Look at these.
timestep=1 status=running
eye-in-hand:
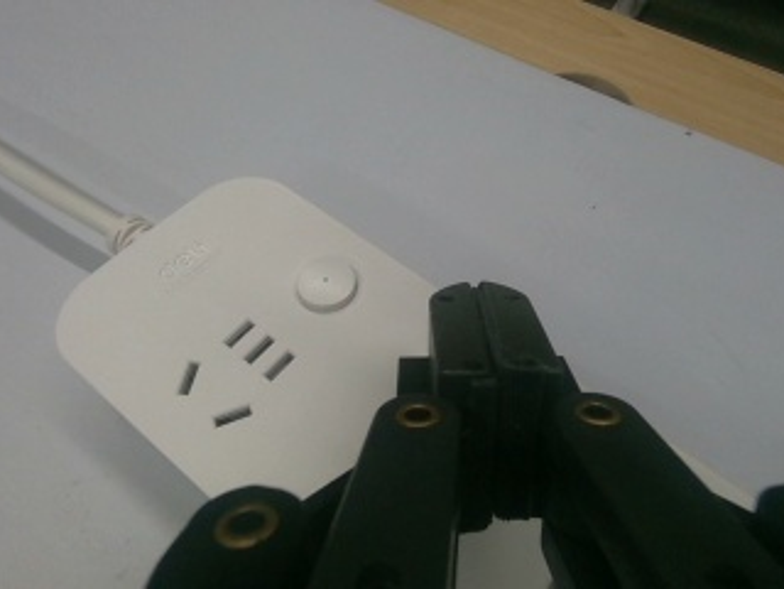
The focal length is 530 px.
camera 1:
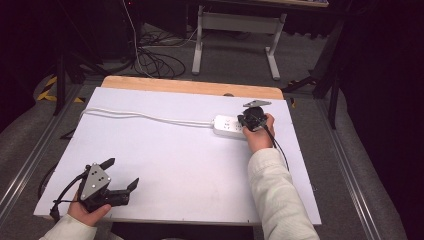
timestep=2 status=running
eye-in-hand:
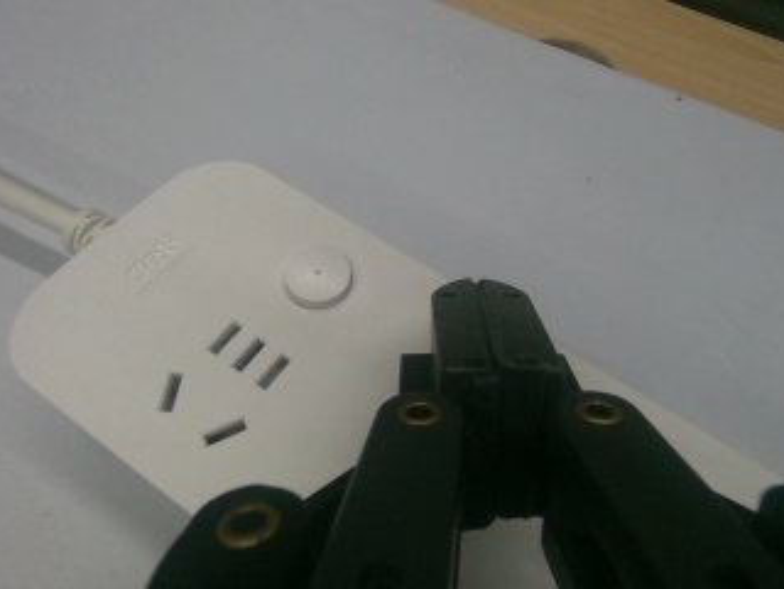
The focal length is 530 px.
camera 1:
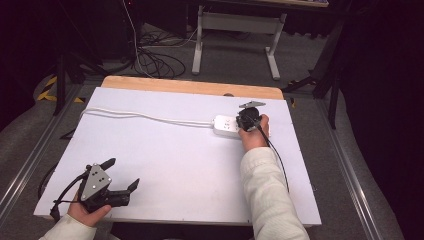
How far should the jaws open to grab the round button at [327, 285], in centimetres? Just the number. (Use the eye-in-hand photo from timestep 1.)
1.5

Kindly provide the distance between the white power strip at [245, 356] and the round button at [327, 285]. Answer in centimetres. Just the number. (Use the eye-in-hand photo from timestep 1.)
2.5

